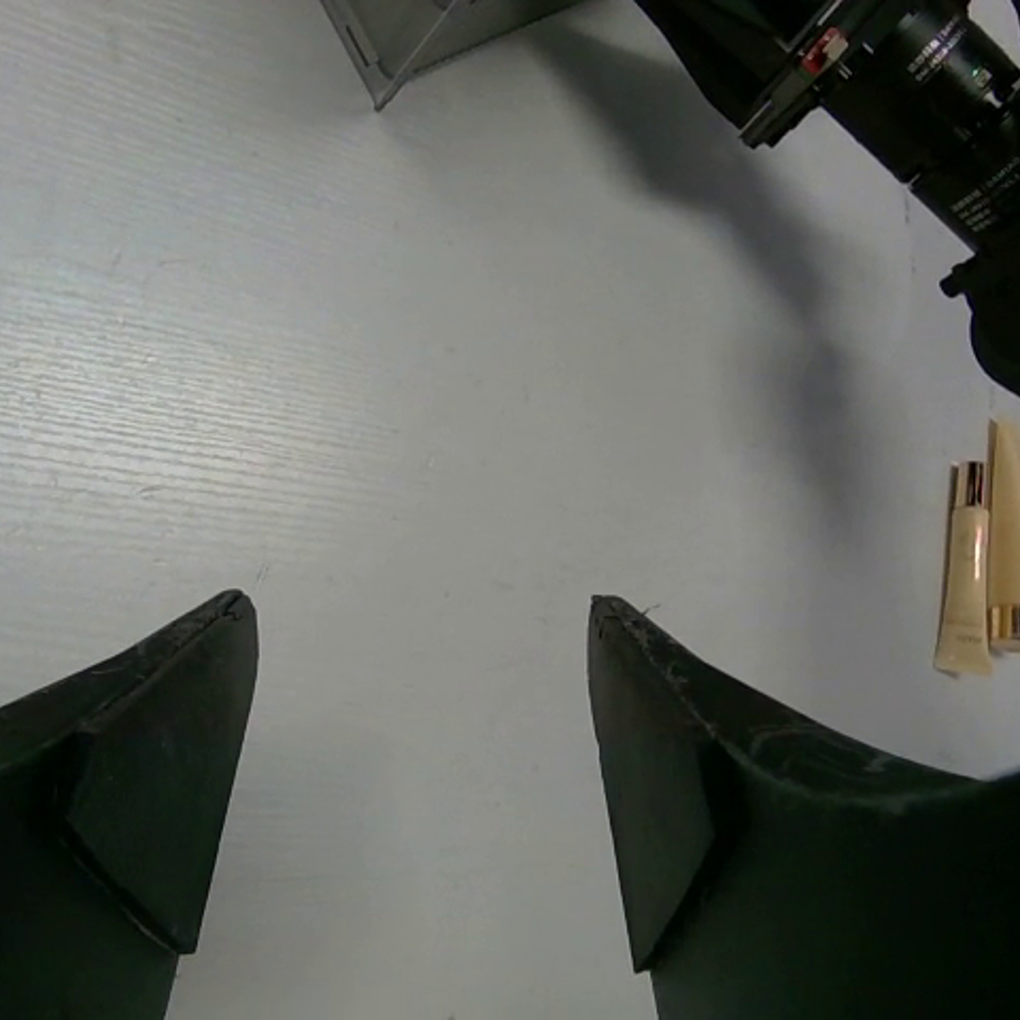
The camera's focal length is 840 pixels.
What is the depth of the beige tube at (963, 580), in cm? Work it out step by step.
Real size ≈ 12.5 cm
Opposite edges: (963, 464), (963, 672)
Size in the image = 672 - 464 = 208 px
Depth = focal length × real size / size in the image = 840 × 12.5 / 208 = 50.5 cm
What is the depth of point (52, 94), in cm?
28.5
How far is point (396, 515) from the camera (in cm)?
33.3
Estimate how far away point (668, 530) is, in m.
0.398
